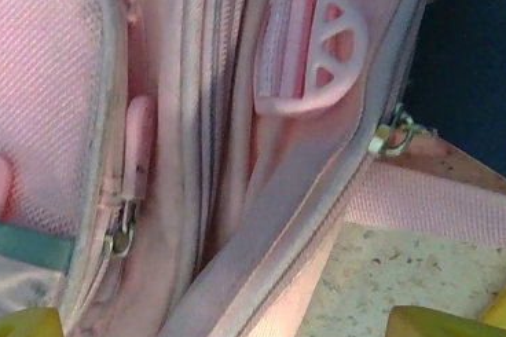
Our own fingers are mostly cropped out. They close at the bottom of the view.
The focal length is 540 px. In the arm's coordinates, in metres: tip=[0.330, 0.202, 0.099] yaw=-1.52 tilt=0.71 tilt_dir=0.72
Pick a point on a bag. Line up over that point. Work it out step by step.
Bag: at (117, 123)
Where the gripper would land: (354, 262)
Gap right in the image ≈ -0.052 m
Gap up in the image ≈ 0.043 m
Image right, in the arm's axes = (cos(yaw), sin(yaw)) = (cos(-1.52), sin(-1.52)) = (0.051, -0.999)
Image up, in the arm's axes = (-sin(yaw), cos(yaw)) = (0.999, 0.051)
Move = gap right · image right + gap up · image up = -0.052 · (0.051, -0.999) + 0.043 · (0.999, 0.051) = (0.040, 0.054) m
Goal = tip + move = (0.330, 0.202) + (0.040, 0.054) = (0.370, 0.256) m
Length of the move = √(0.040² + 0.054²) = 0.067 m
Lined up to begin with (within 0.02 m)? 0.067 ≥ 0.02, so no
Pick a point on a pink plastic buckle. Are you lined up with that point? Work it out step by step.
Pink plastic buckle: at (310, 8)
Where the gripper would land: (354, 262)
Gap right in the image ≈ 0.005 m (as if seen from straight overhead; perspective puts the point's pixel left of the landing spot)
Gap up in the image ≈ 0.066 m
Image right, in the arm's axes = (cos(yaw), sin(yaw)) = (cos(-1.52), sin(-1.52)) = (0.051, -0.999)
Image up, in the arm's axes = (-sin(yaw), cos(yaw)) = (0.999, 0.051)
Move = gap right · image right + gap up · image up = 0.005 · (0.051, -0.999) + 0.066 · (0.999, 0.051) = (0.066, -0.002) m
Goal = tip + move = (0.330, 0.202) + (0.066, -0.002) = (0.396, 0.200) m
Length of the move = √(0.066² + (-0.002)²) = 0.066 m
Lined up (within 0.02 m)? 0.066 ≥ 0.02, so no
